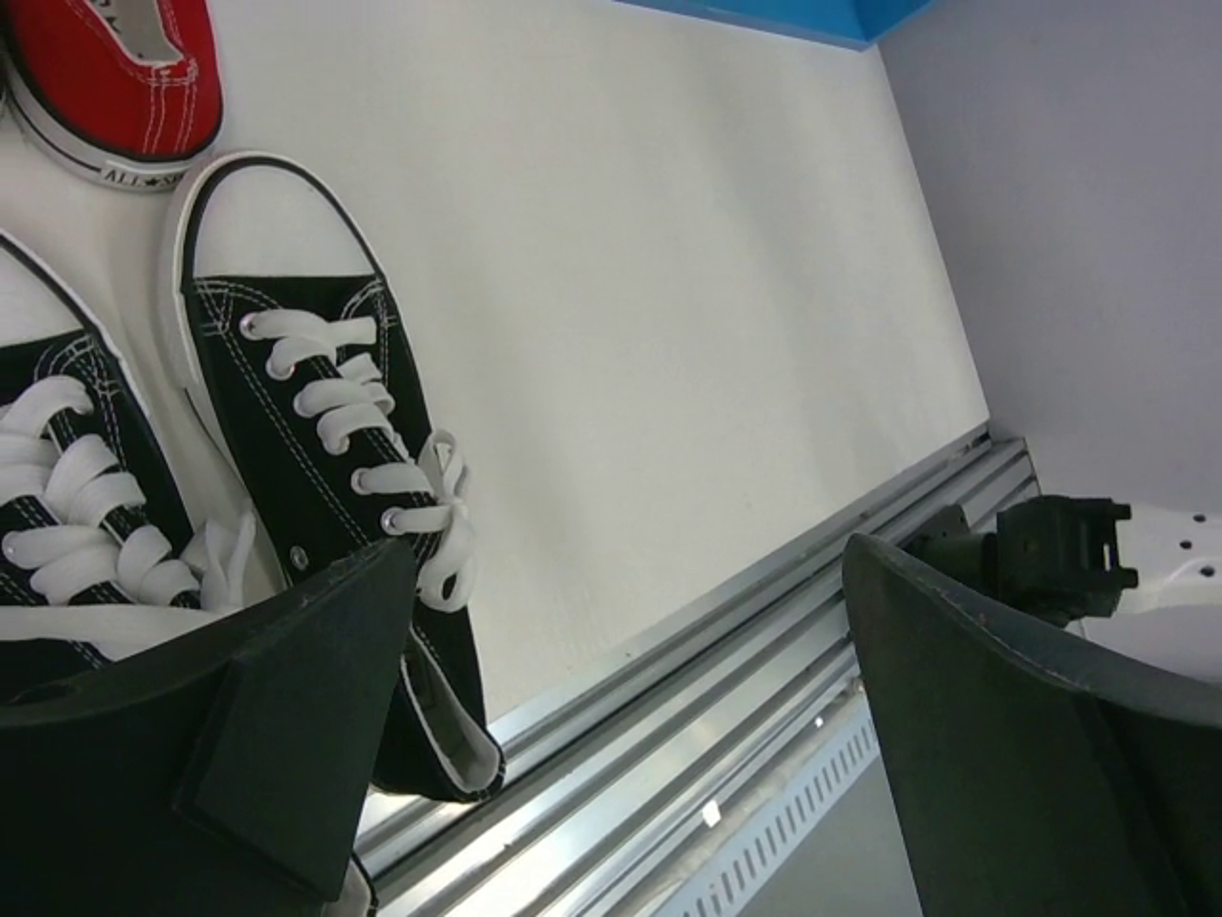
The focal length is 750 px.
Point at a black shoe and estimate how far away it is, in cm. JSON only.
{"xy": [291, 354], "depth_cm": 25.4}
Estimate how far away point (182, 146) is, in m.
0.260
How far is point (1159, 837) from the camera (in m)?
0.061
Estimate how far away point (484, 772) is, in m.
0.253
